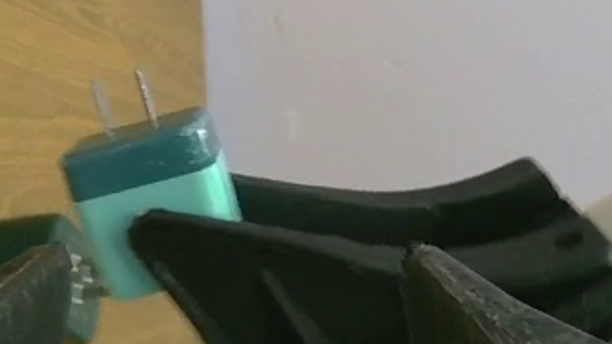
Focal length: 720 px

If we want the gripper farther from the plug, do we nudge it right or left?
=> Right
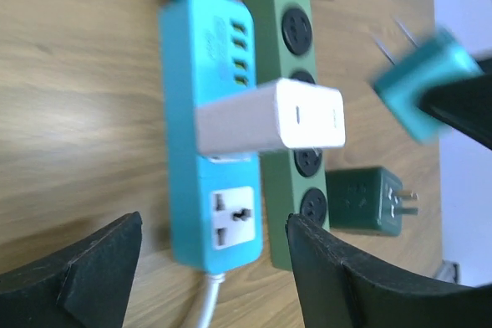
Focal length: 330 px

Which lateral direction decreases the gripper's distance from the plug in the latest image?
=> Right
